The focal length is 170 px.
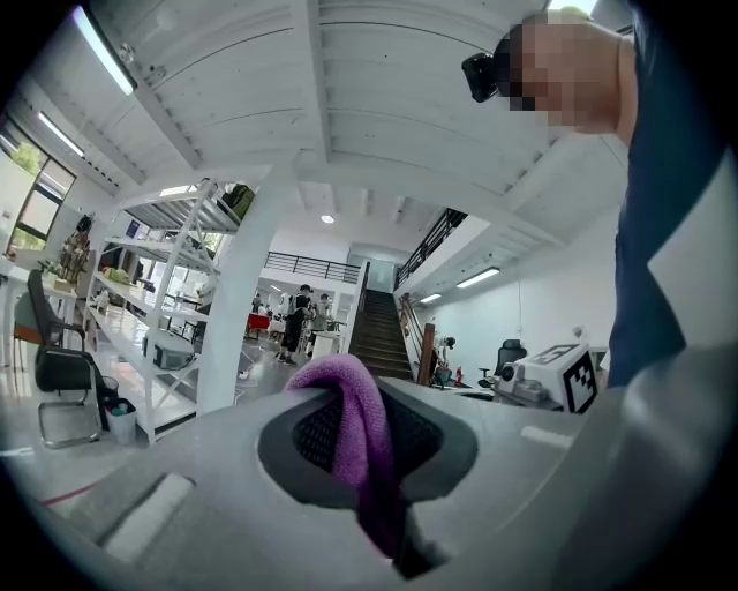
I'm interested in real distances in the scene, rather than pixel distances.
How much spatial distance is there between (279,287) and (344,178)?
6.83 metres

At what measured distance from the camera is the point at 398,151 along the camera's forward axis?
138.1 cm

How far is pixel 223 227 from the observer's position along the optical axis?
1.34 m

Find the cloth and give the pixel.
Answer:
(349, 402)

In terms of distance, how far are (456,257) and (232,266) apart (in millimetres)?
3035

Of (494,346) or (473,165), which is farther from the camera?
(494,346)

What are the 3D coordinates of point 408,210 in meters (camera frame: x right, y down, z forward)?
(1.614, -3.238, 6.368)

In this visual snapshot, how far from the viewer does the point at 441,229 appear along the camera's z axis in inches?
151.68

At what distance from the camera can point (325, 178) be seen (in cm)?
158.7

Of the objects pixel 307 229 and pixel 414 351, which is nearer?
pixel 414 351

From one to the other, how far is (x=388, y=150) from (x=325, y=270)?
6.02m

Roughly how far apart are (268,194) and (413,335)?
4.02m

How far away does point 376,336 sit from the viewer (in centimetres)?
424.7

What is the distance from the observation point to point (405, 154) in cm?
138.9

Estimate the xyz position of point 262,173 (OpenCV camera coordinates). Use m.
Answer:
(-1.134, -1.286, 1.487)

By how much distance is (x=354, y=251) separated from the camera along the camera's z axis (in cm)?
732.5

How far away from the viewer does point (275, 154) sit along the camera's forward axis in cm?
145.3

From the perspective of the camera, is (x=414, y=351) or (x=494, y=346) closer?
(x=494, y=346)
